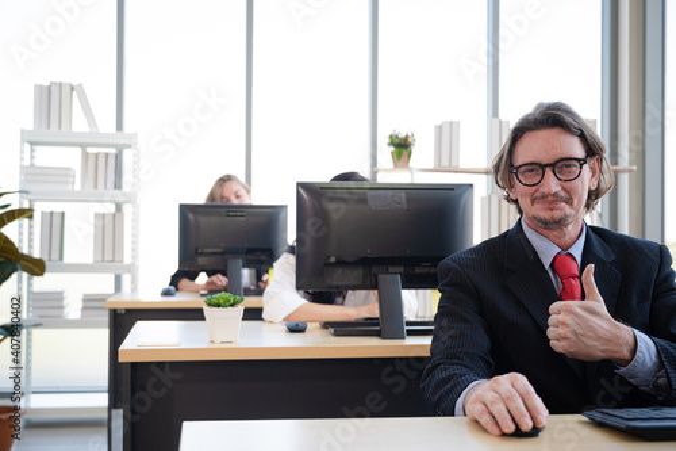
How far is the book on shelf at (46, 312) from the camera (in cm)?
432.4
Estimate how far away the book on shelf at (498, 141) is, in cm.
472.7
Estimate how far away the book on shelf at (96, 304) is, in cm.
444.9
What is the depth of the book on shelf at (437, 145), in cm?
476.2
